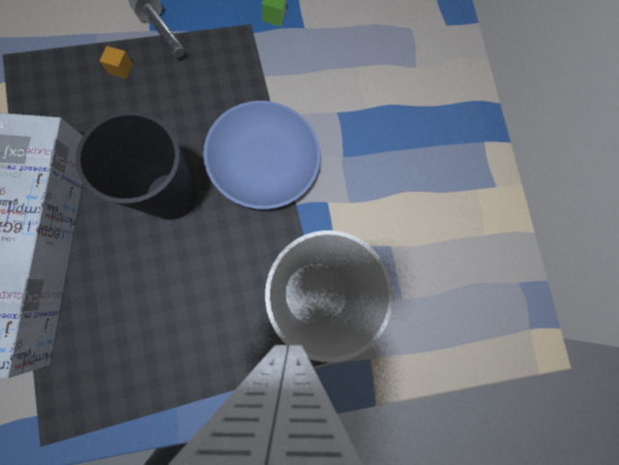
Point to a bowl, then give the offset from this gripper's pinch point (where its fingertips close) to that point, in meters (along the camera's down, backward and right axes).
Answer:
[261,154], offset (-0.125, -0.211, -0.042)

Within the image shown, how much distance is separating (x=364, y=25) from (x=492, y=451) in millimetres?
1092

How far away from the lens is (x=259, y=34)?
349 millimetres

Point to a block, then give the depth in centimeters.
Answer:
(116, 62), 30.5 centimeters

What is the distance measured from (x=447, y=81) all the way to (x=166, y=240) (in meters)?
0.354

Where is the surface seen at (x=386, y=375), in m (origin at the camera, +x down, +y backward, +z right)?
(0.134, -0.294, 0.072)

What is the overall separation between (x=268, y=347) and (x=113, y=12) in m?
0.386

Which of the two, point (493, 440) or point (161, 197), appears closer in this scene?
point (161, 197)

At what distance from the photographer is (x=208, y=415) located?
0.891 ft

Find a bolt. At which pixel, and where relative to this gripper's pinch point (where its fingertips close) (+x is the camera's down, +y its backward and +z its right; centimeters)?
(151, 13), offset (-26.9, -21.1, -15.4)

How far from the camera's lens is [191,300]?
28.8cm

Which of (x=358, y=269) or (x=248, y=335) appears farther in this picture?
(x=248, y=335)

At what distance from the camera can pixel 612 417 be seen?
930 mm

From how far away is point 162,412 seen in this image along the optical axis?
26.8cm

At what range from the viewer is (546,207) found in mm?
475

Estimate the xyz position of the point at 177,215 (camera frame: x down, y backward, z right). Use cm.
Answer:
(-1.6, -28.8, -12.2)

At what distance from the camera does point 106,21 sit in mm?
333

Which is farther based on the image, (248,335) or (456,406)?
(456,406)

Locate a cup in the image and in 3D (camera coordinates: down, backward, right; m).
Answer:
[329, 295], at (0.060, -0.298, 0.019)

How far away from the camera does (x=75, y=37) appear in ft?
1.068

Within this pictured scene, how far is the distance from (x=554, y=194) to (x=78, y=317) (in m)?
0.608
